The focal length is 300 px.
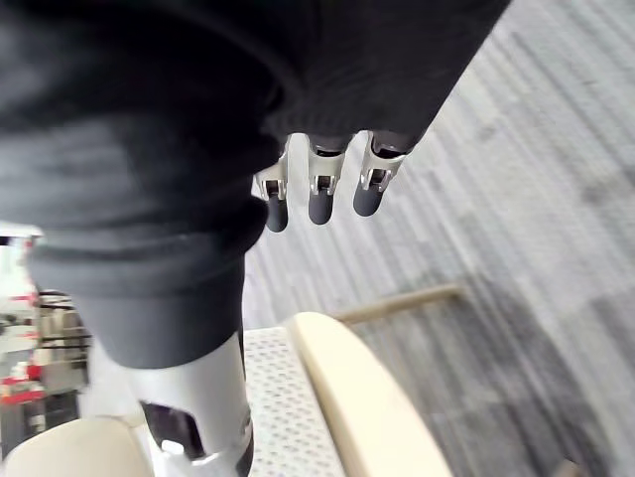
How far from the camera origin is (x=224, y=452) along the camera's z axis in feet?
0.24

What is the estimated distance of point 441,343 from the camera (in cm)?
65.5

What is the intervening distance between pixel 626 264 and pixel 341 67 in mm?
600

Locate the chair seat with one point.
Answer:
[368, 406]

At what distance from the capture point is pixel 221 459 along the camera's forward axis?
74mm

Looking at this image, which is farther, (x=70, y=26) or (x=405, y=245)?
(x=405, y=245)

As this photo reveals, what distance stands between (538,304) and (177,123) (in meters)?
0.64

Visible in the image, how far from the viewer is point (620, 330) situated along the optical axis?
441 mm

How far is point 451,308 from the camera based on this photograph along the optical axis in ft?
2.09

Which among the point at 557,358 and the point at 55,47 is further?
the point at 557,358

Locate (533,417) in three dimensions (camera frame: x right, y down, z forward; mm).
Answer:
(400, 295, 526)

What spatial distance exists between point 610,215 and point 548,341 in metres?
0.22

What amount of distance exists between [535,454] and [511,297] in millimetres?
279

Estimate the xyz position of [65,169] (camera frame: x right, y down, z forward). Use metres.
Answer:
(-0.033, -0.011, 0.041)

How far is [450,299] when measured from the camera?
0.64 m

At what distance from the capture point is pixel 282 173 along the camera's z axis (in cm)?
14.1

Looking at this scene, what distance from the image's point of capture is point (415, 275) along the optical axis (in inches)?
27.66

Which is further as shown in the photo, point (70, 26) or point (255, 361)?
point (255, 361)
